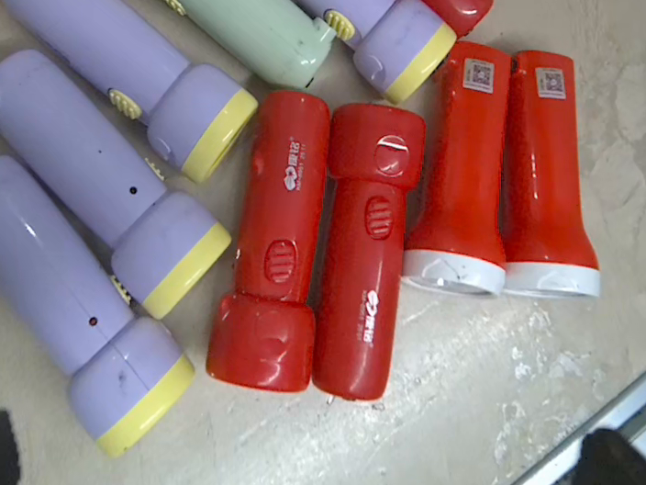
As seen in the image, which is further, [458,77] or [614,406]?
[614,406]

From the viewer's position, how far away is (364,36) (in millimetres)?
285

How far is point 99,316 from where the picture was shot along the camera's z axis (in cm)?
24.8

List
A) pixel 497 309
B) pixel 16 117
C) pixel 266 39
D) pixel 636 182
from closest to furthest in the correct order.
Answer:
1. pixel 16 117
2. pixel 266 39
3. pixel 497 309
4. pixel 636 182

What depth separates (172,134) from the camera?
256mm

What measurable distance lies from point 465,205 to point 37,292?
0.605ft

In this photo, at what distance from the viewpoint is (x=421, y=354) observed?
320mm

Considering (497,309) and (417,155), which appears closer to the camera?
(417,155)

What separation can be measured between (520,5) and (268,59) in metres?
0.16

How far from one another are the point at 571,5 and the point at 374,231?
19.0 cm

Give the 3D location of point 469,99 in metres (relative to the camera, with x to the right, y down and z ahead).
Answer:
(0.071, -0.067, 0.297)

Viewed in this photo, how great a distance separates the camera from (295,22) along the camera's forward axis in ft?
0.90

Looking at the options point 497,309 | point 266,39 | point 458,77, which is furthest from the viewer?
point 497,309

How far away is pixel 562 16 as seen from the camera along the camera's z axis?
34.6 centimetres

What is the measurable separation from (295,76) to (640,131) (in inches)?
8.31

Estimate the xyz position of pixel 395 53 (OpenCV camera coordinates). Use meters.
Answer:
(0.034, -0.084, 0.279)

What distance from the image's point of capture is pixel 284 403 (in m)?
0.30

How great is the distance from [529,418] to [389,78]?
17.5cm

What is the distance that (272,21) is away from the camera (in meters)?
0.27

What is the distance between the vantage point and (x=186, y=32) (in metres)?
0.29

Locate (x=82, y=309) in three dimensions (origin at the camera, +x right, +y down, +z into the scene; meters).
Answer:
(-0.094, 0.022, 0.246)

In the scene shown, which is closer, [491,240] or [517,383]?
[491,240]

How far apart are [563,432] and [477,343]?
0.06m
